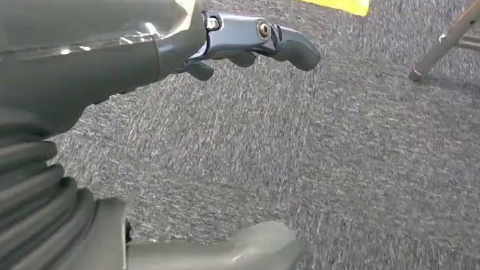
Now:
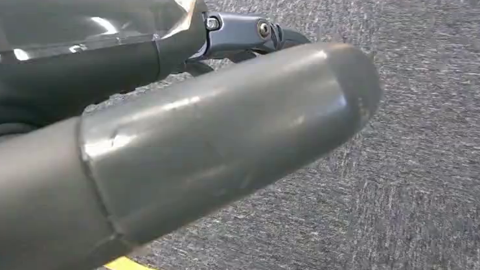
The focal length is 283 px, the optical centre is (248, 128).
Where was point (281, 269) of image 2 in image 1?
out of view
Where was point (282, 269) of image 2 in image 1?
out of view
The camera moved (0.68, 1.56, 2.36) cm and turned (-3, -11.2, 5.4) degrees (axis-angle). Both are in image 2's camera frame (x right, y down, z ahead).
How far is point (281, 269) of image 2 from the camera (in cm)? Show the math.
Same point in image 1: out of view, so can't triangulate
Depth ≈ 48.3 cm
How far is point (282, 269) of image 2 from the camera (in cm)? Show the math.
Same point in image 1: out of view, so can't triangulate
Depth ≈ 48.4 cm
